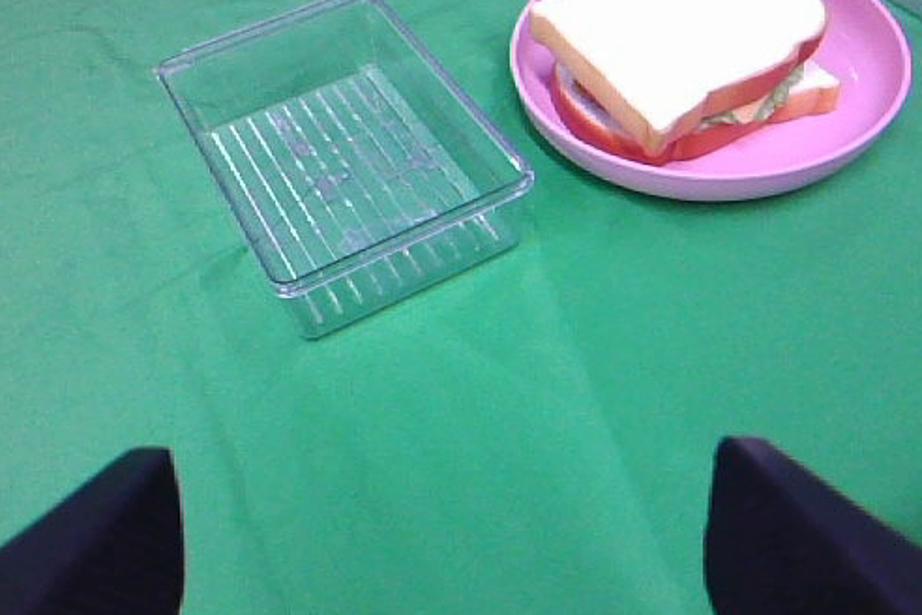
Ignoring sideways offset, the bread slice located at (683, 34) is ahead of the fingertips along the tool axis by 15.5in.
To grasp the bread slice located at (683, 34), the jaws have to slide right.
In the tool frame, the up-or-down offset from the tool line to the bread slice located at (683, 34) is 0.5in up.
